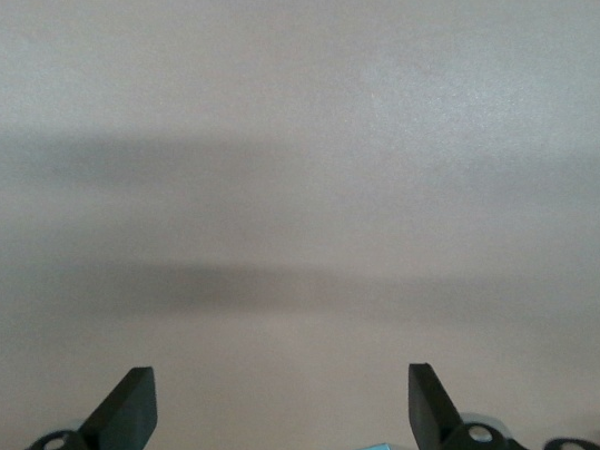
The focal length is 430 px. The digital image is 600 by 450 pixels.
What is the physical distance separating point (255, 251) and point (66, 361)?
152 mm

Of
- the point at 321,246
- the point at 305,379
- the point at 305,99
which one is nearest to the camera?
the point at 305,99

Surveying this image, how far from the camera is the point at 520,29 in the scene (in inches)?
10.17

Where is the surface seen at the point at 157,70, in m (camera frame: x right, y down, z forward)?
(-0.087, -0.094, 0.262)

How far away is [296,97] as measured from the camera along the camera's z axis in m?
0.266

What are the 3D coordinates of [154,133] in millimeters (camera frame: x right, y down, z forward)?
(-91, -57, 269)

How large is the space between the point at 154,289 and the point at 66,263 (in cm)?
5.9

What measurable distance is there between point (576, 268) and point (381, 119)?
17.2cm

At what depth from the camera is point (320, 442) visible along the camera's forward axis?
1.044 ft

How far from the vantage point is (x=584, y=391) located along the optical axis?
31.3 cm

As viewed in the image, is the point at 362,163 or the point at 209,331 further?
the point at 209,331

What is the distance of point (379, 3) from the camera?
25.5 cm

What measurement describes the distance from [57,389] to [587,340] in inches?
14.81

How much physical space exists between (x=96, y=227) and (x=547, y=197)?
298 millimetres

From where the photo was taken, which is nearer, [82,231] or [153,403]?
[153,403]

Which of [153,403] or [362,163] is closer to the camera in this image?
[153,403]

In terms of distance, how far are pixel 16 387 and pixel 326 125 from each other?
0.277m

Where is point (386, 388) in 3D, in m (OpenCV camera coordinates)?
(0.062, 0.117, 0.309)

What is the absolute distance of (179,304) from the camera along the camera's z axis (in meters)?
0.294

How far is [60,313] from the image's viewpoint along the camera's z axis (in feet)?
0.963

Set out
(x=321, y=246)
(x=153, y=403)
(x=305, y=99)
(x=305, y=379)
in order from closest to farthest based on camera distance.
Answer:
(x=153, y=403)
(x=305, y=99)
(x=321, y=246)
(x=305, y=379)

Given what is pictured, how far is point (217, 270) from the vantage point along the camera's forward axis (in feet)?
0.948

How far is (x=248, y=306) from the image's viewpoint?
29.5cm
